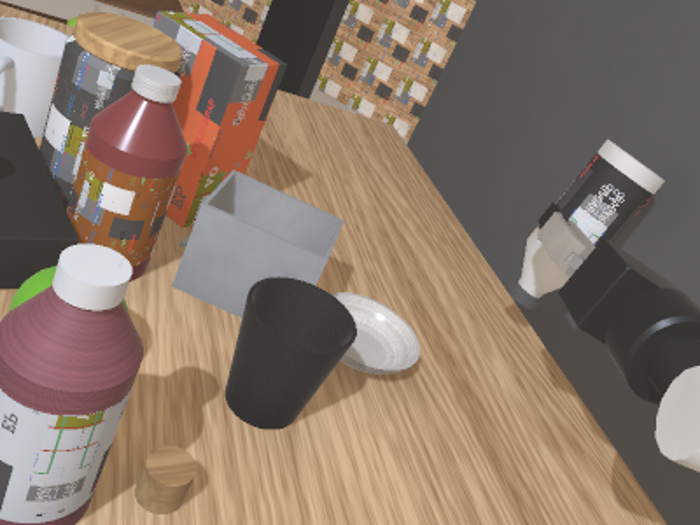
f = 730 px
Of the spot at pixel x=147, y=156 and the mug seen at x=18, y=69, the one nearer the lens is the spot at pixel x=147, y=156.
Between the spot at pixel x=349, y=195 and the bottle seen at x=594, y=210, the one lying at greater depth is the spot at pixel x=349, y=195.
From the viewpoint of this photo, the spot at pixel x=77, y=153 is 56.3 centimetres away.
The depth of the spot at pixel x=198, y=49 is 59.0 centimetres.
A string stretched from the spot at pixel x=111, y=182 to the bottle seen at x=594, y=210 would measure 40.5 centimetres.
